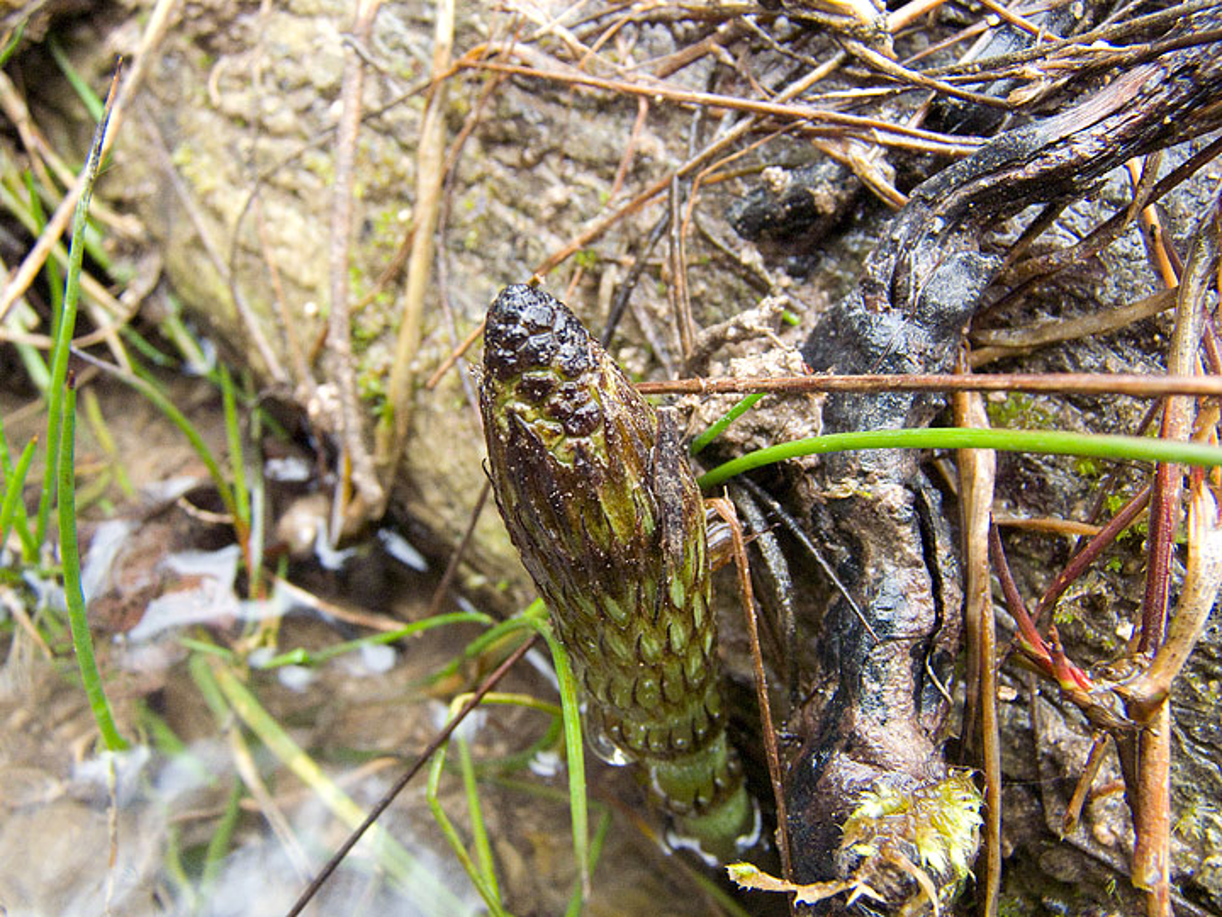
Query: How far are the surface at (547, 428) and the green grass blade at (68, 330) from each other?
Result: approx. 4.9 cm
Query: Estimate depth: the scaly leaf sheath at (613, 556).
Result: approx. 6.9 cm
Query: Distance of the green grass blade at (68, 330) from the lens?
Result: approx. 8.6 cm
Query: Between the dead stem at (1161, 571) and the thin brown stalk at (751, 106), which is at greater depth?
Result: the thin brown stalk
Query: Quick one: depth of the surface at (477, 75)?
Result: approx. 11.5 cm
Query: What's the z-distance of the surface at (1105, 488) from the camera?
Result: approx. 8.5 cm
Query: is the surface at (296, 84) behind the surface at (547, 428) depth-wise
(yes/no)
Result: yes
